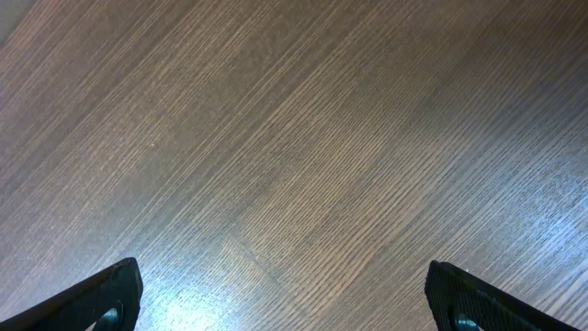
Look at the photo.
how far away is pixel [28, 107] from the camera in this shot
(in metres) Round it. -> ~0.28m
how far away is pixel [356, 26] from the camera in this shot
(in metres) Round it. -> ~0.25m
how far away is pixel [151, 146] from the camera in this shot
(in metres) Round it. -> ~0.27m
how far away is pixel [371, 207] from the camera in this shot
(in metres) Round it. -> ~0.24m
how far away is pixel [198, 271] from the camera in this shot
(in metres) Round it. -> ~0.25m
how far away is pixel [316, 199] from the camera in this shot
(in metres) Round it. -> ~0.25m
